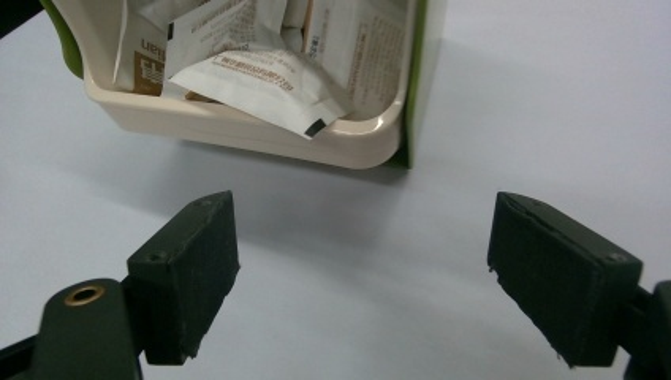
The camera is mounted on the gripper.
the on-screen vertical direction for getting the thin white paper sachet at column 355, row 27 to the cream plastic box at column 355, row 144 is down
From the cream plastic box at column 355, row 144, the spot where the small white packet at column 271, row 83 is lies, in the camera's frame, 2.7 cm to the left, 1.9 cm up and 0.3 cm back.
